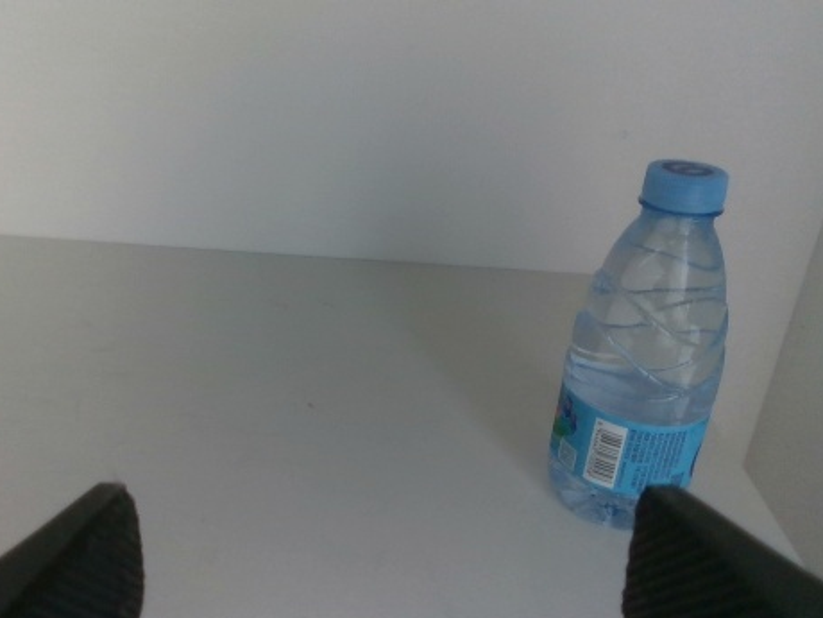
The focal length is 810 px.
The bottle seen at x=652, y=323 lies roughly 247 mm from the fingertips.
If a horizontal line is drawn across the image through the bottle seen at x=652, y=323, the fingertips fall below it.
